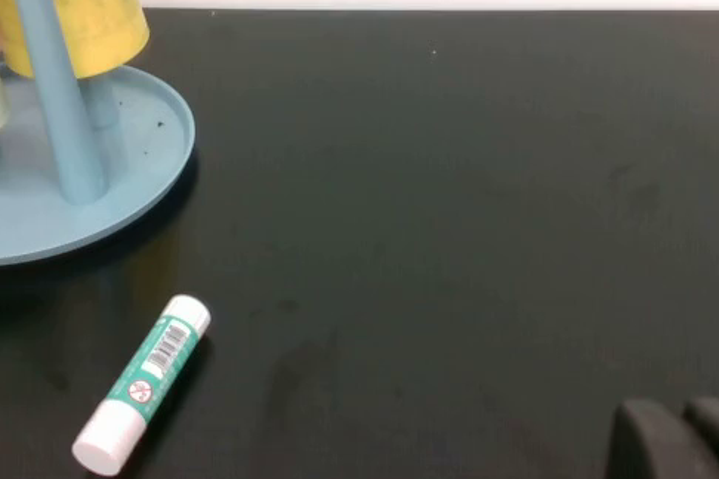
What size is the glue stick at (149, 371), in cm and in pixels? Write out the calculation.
True size ≈ 7.7 cm
Endpoints: (89, 469), (194, 298)
Size in the image = √((194 - 89)² + (469 - 298)²) = 201 px
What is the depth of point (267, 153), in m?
0.457
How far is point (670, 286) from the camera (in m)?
0.382
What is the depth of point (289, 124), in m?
0.476
